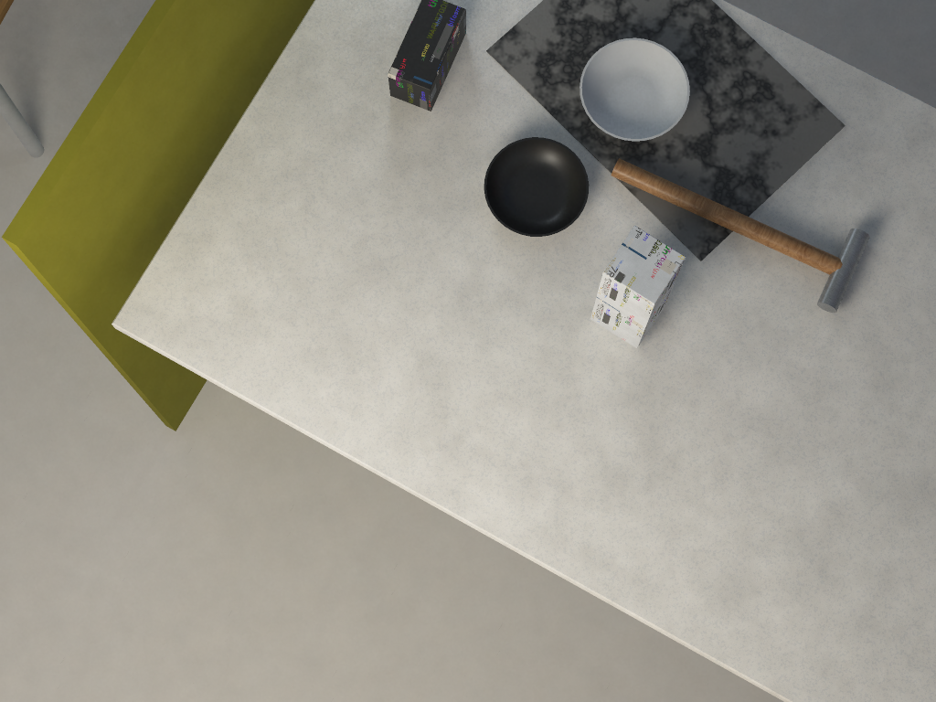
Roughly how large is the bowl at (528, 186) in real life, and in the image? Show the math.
Actual span ≈ 13.4 cm
Edge pixels: (484, 186), (588, 186)
Apparent span = 588 − 484 = 104 px
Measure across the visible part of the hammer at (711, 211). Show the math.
Actual span ≈ 33.4 cm
Edge pixels: (614, 168), (853, 274)
Apparent span = √((853 − 614)² + (274 − 168)²) = 261 px
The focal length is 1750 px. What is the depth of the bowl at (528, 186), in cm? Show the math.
Depth = focal length × actual span / apparent span = 1750 × 13.4 / 104 = 225.5 cm
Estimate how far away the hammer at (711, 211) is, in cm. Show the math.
Depth = focal length × actual span / apparent span = 1750 × 33.4 / 261 = 223.9 cm
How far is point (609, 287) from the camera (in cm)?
207.9
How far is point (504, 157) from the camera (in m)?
2.281
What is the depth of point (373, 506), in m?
3.018
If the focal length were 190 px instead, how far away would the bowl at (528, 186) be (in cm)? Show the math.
Depth = focal length × actual span / apparent span = 190 × 13.4 / 104 = 24.5 cm
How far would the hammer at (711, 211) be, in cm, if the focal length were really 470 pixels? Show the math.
Depth = focal length × actual span / apparent span = 470 × 33.4 / 261 = 60.1 cm
